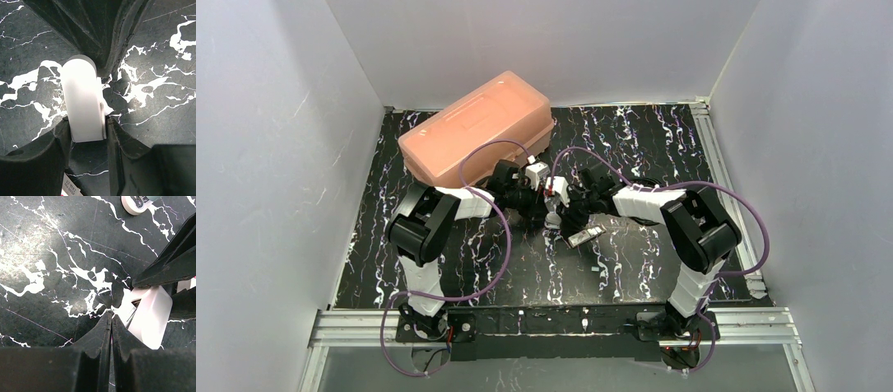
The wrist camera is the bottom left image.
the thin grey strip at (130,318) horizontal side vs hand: Right
